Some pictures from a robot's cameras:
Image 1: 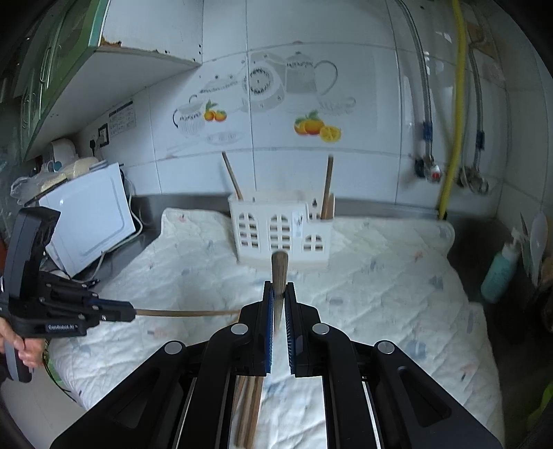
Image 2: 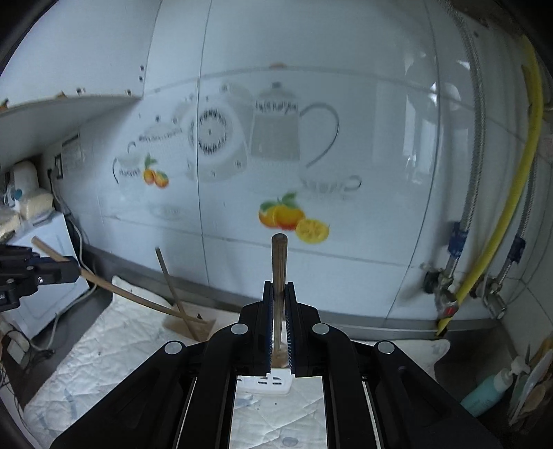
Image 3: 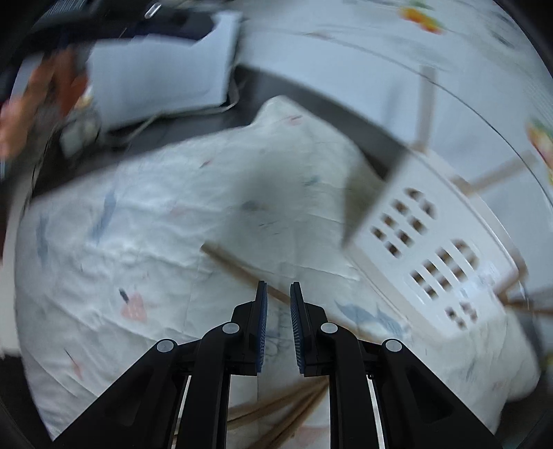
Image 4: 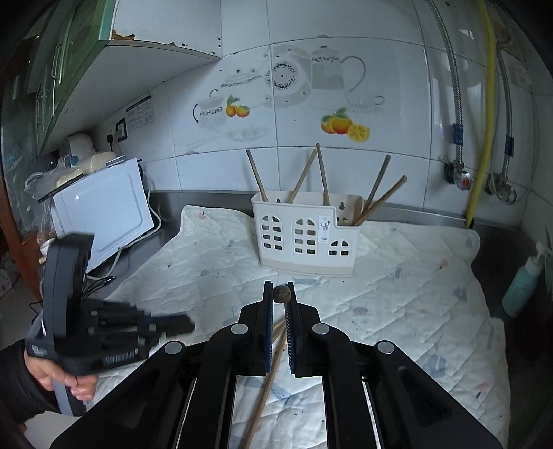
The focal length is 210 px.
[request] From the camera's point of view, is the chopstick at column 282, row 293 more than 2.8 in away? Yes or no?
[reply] Yes.
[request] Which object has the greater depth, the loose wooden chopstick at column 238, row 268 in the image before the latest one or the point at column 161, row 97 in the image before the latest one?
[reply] The point at column 161, row 97 in the image before the latest one.
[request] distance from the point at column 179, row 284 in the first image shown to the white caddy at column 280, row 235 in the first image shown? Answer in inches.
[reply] Roughly 9 in.
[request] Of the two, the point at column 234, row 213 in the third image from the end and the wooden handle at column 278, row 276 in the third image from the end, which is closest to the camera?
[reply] The wooden handle at column 278, row 276 in the third image from the end.
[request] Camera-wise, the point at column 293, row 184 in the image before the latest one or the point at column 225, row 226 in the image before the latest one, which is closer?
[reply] The point at column 225, row 226 in the image before the latest one.
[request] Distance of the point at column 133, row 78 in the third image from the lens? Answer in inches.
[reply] Roughly 10 in.
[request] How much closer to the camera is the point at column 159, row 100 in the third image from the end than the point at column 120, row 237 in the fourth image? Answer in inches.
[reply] 10 in.
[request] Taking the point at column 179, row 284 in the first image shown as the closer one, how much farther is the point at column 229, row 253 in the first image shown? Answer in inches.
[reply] Roughly 4 in.
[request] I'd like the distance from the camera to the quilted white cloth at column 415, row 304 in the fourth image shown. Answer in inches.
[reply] Roughly 12 in.
